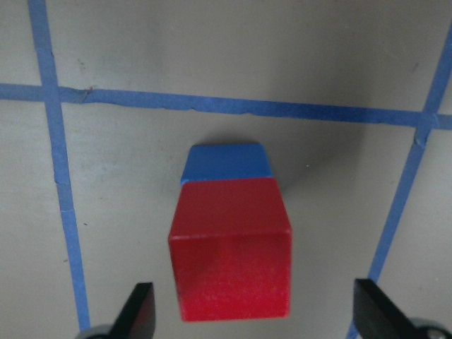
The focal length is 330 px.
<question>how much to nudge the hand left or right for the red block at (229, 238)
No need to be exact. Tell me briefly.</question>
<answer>Approximately 1 centimeter left.</answer>
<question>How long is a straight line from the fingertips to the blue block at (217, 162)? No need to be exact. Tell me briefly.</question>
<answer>7 centimeters in a straight line.</answer>
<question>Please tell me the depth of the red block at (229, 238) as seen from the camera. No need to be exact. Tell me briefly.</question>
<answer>Approximately 13 centimeters.</answer>
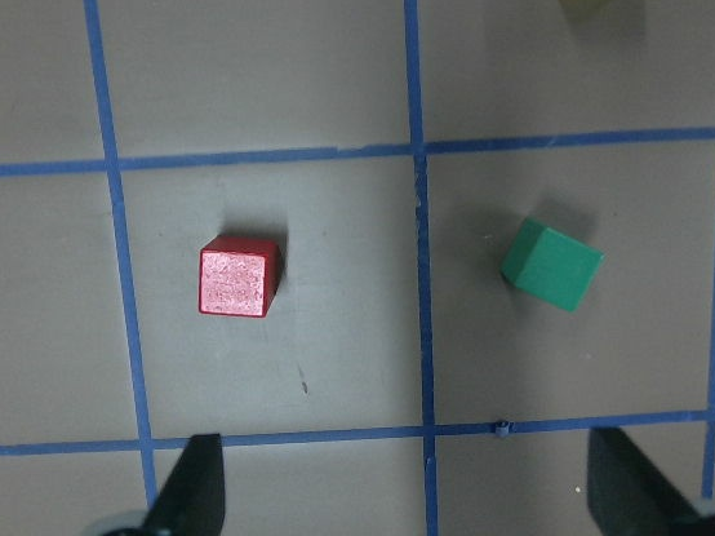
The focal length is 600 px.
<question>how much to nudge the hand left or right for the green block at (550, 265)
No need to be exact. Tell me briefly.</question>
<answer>Approximately 13 centimeters right.</answer>
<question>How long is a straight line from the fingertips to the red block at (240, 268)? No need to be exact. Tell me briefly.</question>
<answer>30 centimeters in a straight line.</answer>
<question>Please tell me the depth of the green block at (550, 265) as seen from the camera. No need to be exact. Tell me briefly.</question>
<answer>Approximately 44 centimeters.</answer>
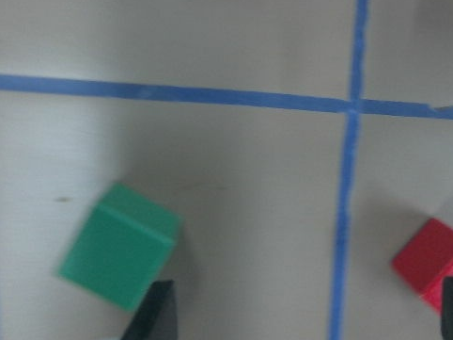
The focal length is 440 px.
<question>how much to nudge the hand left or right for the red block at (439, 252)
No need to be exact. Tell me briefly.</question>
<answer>Approximately 10 centimeters right.</answer>
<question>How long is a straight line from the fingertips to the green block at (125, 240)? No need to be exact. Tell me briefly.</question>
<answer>13 centimeters in a straight line.</answer>
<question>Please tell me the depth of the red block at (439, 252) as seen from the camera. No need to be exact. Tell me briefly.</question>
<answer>Approximately 29 centimeters.</answer>
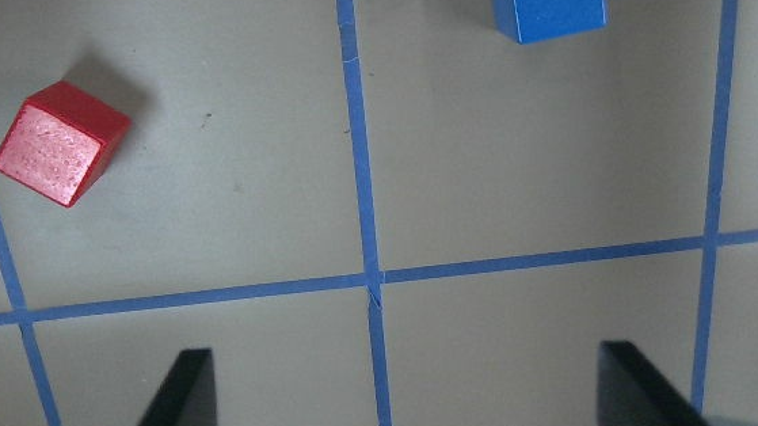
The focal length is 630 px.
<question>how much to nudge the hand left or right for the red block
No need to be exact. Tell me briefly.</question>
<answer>Approximately 18 centimeters left.</answer>
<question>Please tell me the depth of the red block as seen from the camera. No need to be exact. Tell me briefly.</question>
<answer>Approximately 36 centimeters.</answer>
